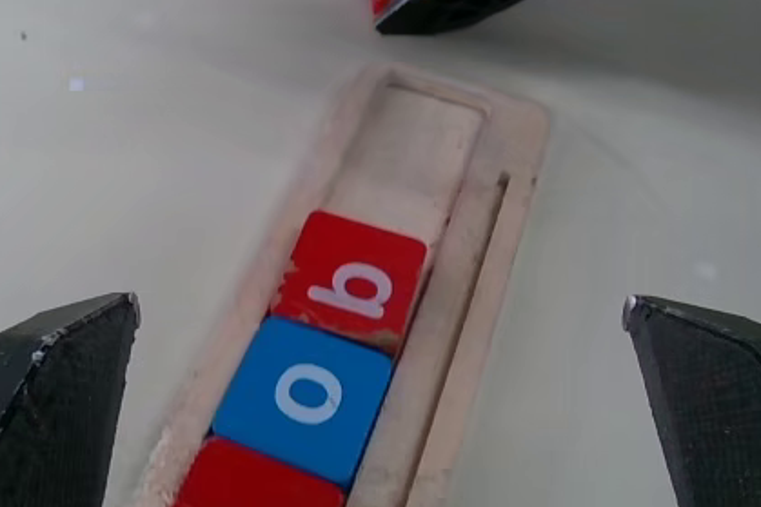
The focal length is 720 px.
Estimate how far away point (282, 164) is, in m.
0.203
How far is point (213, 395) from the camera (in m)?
0.161
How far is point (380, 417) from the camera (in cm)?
15.9
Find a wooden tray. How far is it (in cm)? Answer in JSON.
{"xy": [424, 157], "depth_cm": 20.4}
